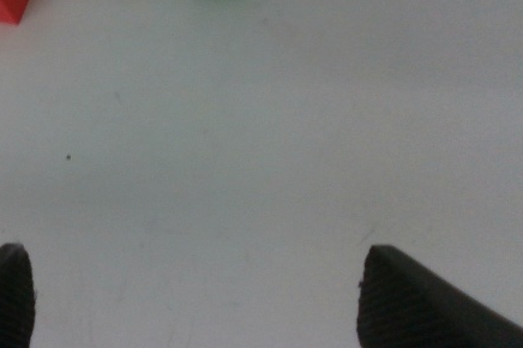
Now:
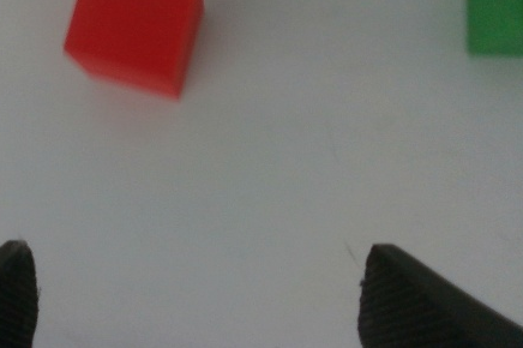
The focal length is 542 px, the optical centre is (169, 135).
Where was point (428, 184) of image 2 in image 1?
[166, 59]
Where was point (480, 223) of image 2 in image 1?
[197, 78]
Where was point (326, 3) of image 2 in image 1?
out of view
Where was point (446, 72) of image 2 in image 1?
[178, 0]
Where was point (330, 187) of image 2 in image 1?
[107, 66]
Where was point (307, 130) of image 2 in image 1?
[95, 36]
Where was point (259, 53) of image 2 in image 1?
out of view
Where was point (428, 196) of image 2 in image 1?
[166, 65]
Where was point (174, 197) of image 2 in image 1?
[10, 79]
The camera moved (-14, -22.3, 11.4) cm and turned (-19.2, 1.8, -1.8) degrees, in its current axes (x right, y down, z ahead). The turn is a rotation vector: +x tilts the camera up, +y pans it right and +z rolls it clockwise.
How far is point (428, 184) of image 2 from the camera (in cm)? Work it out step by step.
In image 1: (166, 59)
Lens distortion: small
With the camera's turn undone = (166, 59) rotated by (19.2, -1.8, 1.8) degrees = (153, -144)
Shift in y = -144 - 184 = -328 px
Pixels from centre = -144 - 135 = -279 px
Depth = (focal length * move down - pixels from centre * move ahead) / shift = (542 * (-22.3) - (-279) * 11.4) / (-328) = (-12086.6 - (-3180.6)) / (-328) = -8906 / (-328) = 27.2 cm
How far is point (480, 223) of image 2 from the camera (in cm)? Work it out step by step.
In image 1: (197, 78)
Lens distortion: small
With the camera's turn undone = (197, 78) rotated by (19.2, -1.8, 1.8) degrees = (187, -119)
Shift in y = -119 - 223 = -342 px
Pixels from centre = -119 - 135 = -254 px
Depth = (focal length * move down - pixels from centre * move ahead) / shift = (542 * (-22.3) - (-254) * 11.4) / (-342) = (-12086.6 - (-2895.6)) / (-342) = -9191 / (-342) = 26.9 cm
